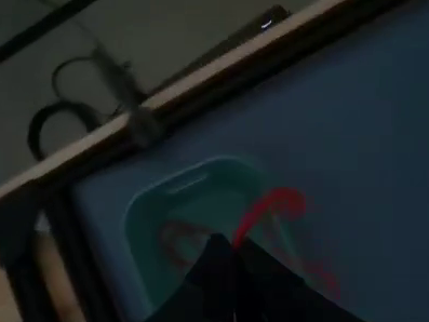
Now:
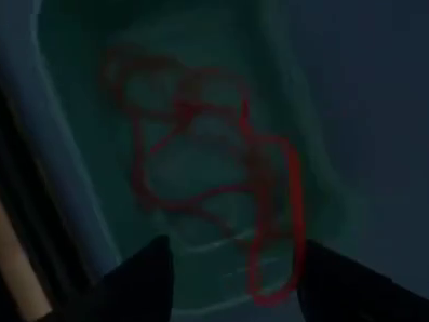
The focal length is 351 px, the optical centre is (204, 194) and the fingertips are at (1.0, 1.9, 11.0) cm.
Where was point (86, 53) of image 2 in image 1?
[150, 228]
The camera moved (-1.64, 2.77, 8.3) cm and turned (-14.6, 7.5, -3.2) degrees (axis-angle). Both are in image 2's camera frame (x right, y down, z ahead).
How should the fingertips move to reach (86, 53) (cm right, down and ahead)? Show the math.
Same point in image 1: (150, 228)
Lens distortion: small
Without the rotation = (150, 228) rotated by (14.6, -7.5, 3.2) degrees = (101, 133)
Shift in y = 133 - 53 = 80 px
Pixels from centre = 133 - 194 = -61 px
Depth = (focal length * move down - pixels from centre * move ahead) / shift = (351 * 2.77 - (-61) * 8.3) / 80 = (972.27 - (-506.3)) / 80 = 1478.57 / 80 = 18.5 cm
Right of the camera = (x - centre x) * depth / focal length = (86 - 204) * 18.5 / 351 = -6.2 cm
Down from the camera = (y - centre y) * depth / focal length = (53 - 194) * 18.5 / 351 = -7.4 cm
From the fingertips = (right, down, depth) - fingertips = (-6.2, -7.4, 18.5) - (1.0, 1.9, 11.0) = (-7.2, -9.3, 7.5) cm
Between the fingers? no
